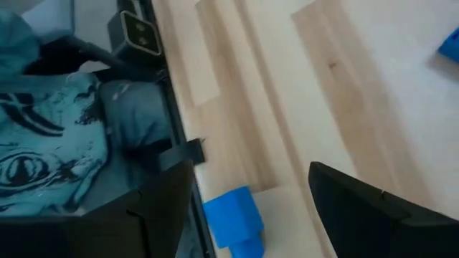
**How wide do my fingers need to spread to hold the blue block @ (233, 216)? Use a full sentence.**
Side to side, the width of the blue block @ (233, 216) is about 4.1 centimetres.

